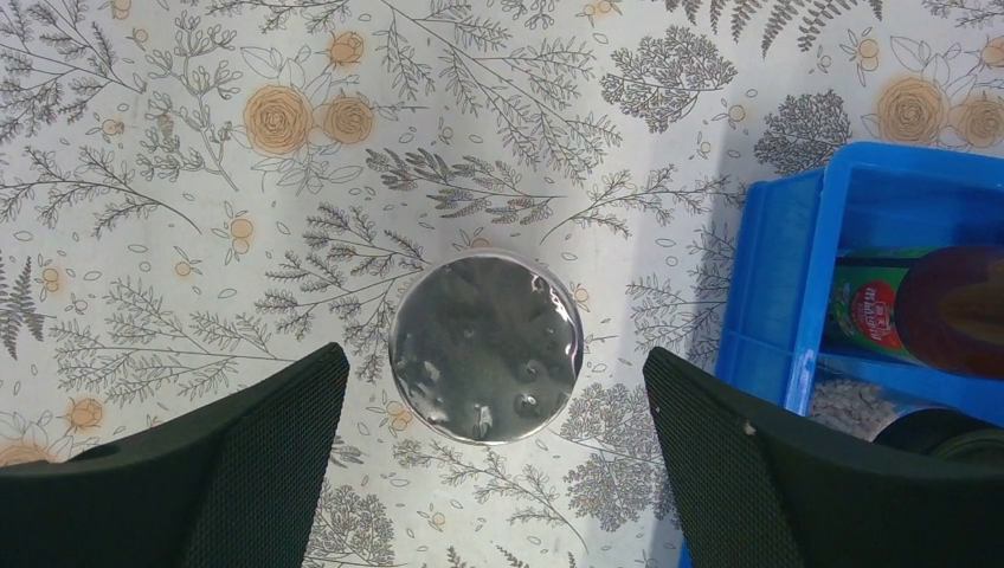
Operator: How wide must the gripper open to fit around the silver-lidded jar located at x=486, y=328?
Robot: Approx. 5.5 centimeters.
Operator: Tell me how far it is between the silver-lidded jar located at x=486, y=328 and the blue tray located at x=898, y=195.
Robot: Approx. 22.3 centimeters.
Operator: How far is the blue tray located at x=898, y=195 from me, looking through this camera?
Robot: Approx. 24.0 centimeters.
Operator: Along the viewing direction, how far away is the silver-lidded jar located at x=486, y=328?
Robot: Approx. 14.4 centimeters.
